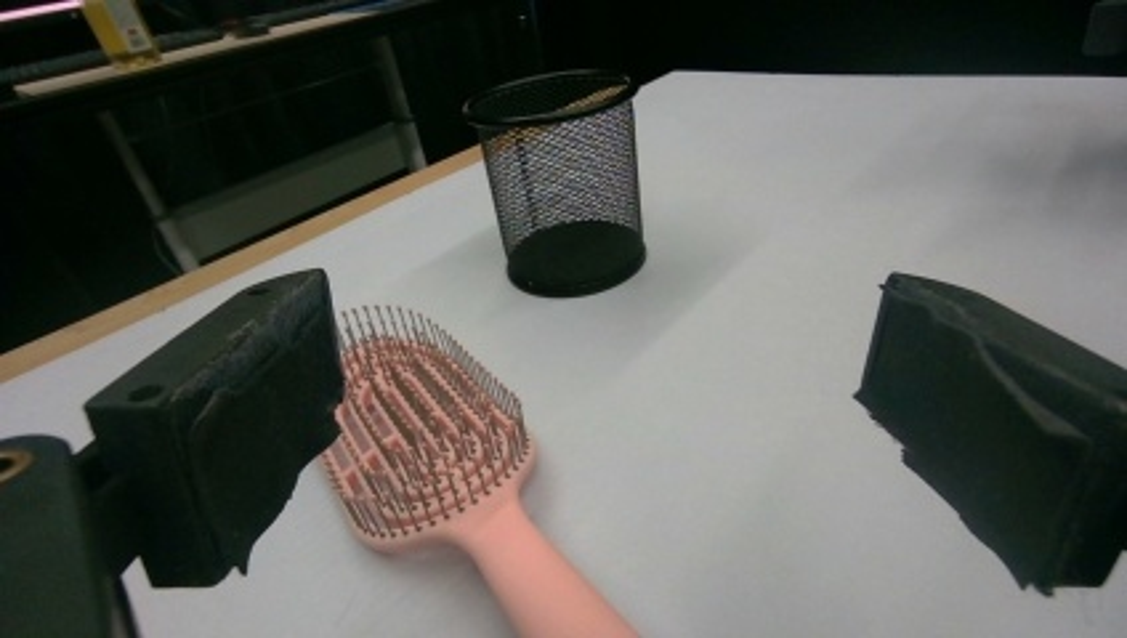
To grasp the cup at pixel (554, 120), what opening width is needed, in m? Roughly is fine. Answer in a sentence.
The span of the cup at pixel (554, 120) from edge to edge is 0.08 metres.
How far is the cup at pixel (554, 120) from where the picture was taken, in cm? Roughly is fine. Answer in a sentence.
The range from the camera to the cup at pixel (554, 120) is 26 centimetres.
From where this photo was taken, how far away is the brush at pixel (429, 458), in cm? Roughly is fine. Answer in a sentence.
The distance from the camera to the brush at pixel (429, 458) is 21 centimetres.
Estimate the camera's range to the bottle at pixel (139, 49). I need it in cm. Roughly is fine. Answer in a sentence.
The bottle at pixel (139, 49) is at a depth of 104 centimetres.
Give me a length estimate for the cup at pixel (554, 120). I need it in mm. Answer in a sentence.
The length of the cup at pixel (554, 120) is about 127 millimetres.
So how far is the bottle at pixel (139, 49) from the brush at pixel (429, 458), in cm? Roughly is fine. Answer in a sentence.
The distance from the bottle at pixel (139, 49) to the brush at pixel (429, 458) is 123 centimetres.
